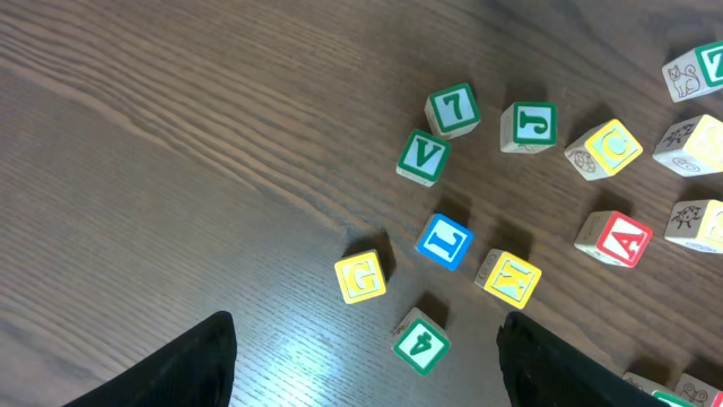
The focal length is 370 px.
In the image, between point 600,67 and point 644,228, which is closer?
point 644,228

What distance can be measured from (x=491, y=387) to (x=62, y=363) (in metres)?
0.343

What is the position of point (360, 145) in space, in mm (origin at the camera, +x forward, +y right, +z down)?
(292, -2, -47)

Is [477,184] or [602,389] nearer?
[602,389]

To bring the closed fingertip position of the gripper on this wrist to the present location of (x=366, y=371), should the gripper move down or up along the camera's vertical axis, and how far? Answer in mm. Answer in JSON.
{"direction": "down", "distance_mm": 95}

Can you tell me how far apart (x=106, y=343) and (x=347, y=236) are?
0.704 ft

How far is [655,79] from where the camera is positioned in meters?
0.280

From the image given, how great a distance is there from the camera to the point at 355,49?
297mm

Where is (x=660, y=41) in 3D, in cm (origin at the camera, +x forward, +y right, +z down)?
(28.2, 23.0, -12.6)

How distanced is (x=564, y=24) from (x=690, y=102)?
0.112 m

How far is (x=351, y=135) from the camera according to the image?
293 mm

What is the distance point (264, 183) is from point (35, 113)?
0.211 metres

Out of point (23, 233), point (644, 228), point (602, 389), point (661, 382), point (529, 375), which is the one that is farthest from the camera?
point (23, 233)

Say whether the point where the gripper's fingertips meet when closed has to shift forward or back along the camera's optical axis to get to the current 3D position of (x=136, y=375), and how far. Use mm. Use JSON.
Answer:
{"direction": "back", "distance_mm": 33}

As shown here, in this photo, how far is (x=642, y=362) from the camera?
269mm

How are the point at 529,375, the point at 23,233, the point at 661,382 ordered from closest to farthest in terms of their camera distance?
the point at 529,375 < the point at 661,382 < the point at 23,233

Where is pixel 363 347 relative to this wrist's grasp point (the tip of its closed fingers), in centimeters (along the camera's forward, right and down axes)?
(18.7, 0.0, 7.7)

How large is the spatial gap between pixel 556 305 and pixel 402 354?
0.406 feet

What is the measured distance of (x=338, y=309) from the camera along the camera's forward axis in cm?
28.5

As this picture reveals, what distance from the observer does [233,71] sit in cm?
30.2

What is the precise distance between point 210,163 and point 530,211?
0.256 metres

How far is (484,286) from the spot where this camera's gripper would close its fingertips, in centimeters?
17.9

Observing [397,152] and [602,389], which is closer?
[602,389]

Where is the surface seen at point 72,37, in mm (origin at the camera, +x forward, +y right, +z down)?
(313, -251, -143)

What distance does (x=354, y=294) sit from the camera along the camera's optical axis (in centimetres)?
25.5

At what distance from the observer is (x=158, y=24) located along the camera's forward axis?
1.014 ft

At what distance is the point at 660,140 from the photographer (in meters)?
0.277
